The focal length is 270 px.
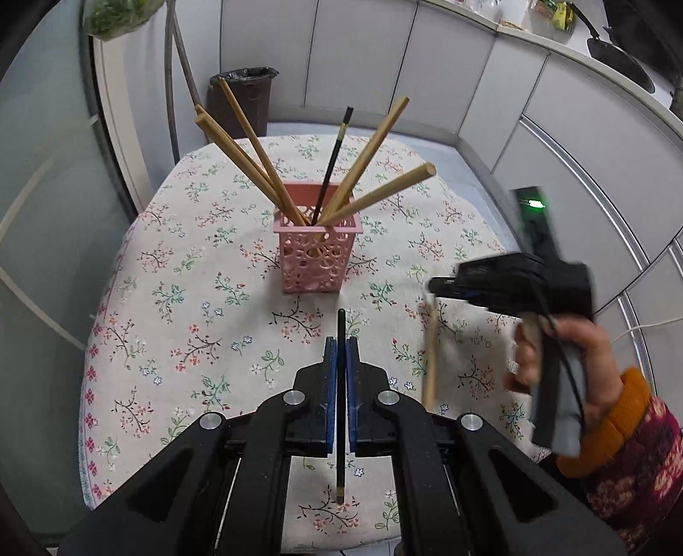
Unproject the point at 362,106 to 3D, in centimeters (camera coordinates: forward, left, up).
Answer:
(108.8, -9.7, 82.5)

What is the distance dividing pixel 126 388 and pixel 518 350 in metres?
0.382

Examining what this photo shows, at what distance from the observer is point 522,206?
0.624ft

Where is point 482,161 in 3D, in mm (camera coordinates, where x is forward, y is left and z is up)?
(1041, -664, 549)

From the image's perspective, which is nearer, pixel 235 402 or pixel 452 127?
pixel 235 402

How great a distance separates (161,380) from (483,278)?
322 millimetres

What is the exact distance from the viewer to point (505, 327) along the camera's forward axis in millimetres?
318

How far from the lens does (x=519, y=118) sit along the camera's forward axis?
0.737m

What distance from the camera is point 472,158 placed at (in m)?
1.122

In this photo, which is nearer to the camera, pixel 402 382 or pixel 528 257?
pixel 528 257

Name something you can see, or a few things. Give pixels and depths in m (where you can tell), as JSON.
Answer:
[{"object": "dark bin", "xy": [241, 102]}, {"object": "pink perforated holder", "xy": [316, 252], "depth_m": 0.254}, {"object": "orange-cuffed sleeve", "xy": [619, 413]}, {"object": "floral cloth", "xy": [182, 301], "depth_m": 0.273}]

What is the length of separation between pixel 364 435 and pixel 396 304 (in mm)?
256

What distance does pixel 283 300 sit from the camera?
297mm

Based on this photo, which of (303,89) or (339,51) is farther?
(303,89)

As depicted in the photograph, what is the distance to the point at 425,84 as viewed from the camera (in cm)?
97.6

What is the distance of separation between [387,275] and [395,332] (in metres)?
0.079

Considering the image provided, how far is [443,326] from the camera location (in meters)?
0.306

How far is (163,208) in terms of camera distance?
352mm
